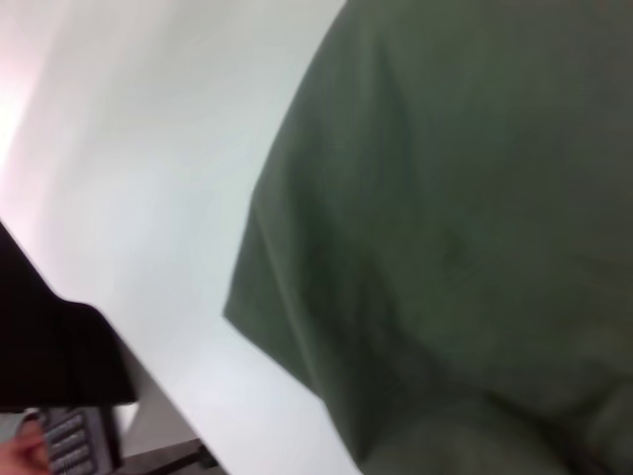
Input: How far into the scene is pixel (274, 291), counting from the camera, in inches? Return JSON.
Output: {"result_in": 13.1}
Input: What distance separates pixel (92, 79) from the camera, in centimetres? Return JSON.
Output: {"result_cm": 46.9}
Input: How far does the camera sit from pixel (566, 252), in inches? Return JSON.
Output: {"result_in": 10.3}
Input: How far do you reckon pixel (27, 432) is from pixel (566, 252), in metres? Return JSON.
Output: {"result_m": 0.793}
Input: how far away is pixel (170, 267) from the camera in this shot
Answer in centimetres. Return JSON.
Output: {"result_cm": 40.0}
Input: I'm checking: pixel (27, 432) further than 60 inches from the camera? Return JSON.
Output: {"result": false}
